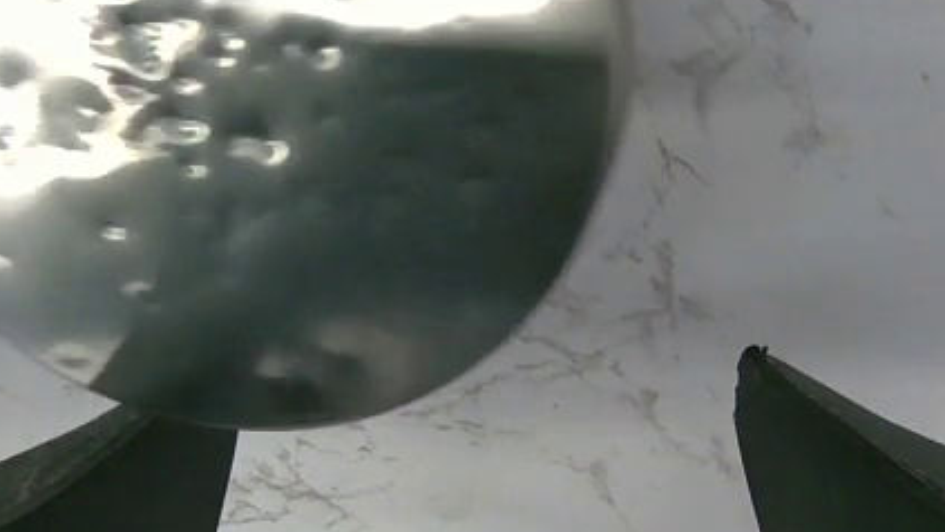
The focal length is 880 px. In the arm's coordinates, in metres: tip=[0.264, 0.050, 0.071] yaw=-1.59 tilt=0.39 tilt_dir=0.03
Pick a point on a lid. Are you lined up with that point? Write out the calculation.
Lid: at (188, 54)
Going straight down, the gripper lands at: (492, 220)
Gap right in the picture: about -0.026 m
Gap up in the picture: about 0.066 m
Picture right, in the arm's axes = (cos(yaw), sin(yaw)) = (cos(-1.59), sin(-1.59)) = (-0.019, -1.000)
Picture up, in the arm's axes = (-sin(yaw), cos(yaw)) = (1.000, -0.019)
Move = gap right * picture right + gap up * picture up = -0.026 * (-0.019, -1.000) + 0.066 * (1.000, -0.019) = (0.066, 0.025) m
New position = tip + move = (0.264, 0.050) + (0.066, 0.025) = (0.330, 0.075) m
Length of the move = sqrt(0.066^2 + 0.025^2) = 0.071 m
Lined up (within 0.02 m)? 0.071 >= 0.02, so no
